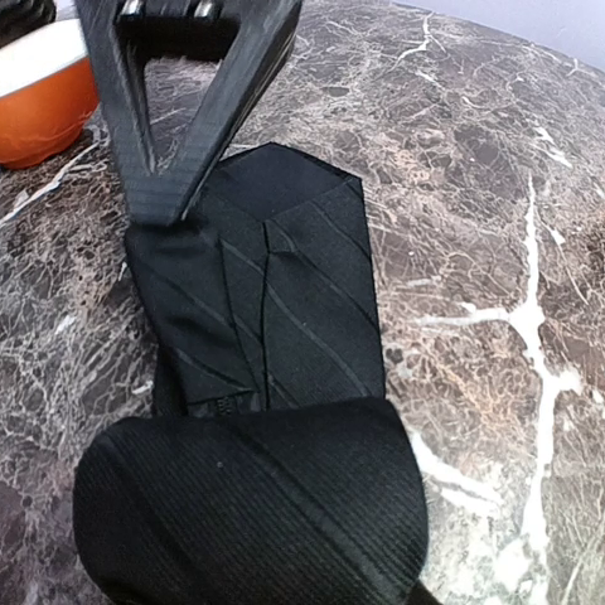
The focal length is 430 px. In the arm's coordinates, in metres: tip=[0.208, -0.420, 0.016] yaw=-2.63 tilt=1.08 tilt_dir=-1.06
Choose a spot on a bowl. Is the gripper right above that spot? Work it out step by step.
Bowl: at (11, 110)
Spot straight below the gripper: (275, 537)
Offset right in the picture ~ -0.109 m
Offset up in the picture ~ 0.144 m
Picture right, in the arm's axes = (cos(yaw), sin(yaw)) = (cos(-2.63), sin(-2.63)) = (-0.872, -0.490)
Picture up, in the arm's axes = (-sin(yaw), cos(yaw)) = (0.490, -0.872)
Move = offset right * picture right + offset up * picture up = -0.109 * (-0.872, -0.490) + 0.144 * (0.490, -0.872) = (0.166, -0.072) m
New position = tip + move = (0.208, -0.420) + (0.166, -0.072) = (0.374, -0.492) m
Distance to move = sqrt(0.166**2 + (-0.072)**2) = 0.181 m
Lined up (within 0.02 m)? 0.181 >= 0.02, so no
